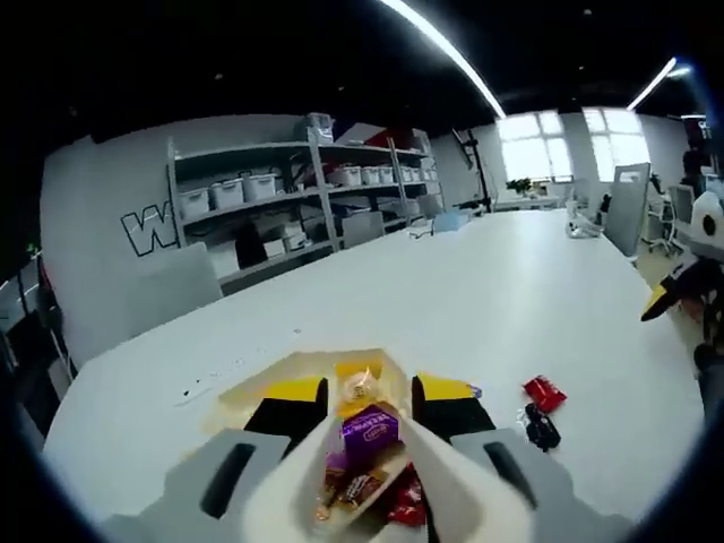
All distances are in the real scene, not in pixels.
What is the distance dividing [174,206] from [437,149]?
17.005ft

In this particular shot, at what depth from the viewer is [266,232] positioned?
96.85 inches

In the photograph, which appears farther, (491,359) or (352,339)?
(352,339)

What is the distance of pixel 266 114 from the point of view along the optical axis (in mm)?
2306

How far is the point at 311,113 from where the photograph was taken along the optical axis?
7.298 feet

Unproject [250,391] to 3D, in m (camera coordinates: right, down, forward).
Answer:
(-0.127, 0.130, 0.213)

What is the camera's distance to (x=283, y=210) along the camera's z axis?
2.656 m

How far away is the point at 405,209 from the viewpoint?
3406 mm

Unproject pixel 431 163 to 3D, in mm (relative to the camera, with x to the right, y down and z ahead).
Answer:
(1269, -2152, 4253)

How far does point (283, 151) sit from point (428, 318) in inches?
92.89

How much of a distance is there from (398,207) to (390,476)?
3865mm

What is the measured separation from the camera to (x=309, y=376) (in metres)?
0.252

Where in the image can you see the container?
(263,390)

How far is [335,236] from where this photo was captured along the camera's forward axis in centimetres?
243.0

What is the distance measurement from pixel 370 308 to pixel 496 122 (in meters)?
5.761

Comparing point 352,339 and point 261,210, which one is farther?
point 261,210

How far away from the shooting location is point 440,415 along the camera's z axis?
0.064 m

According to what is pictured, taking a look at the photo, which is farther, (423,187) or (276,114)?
(423,187)
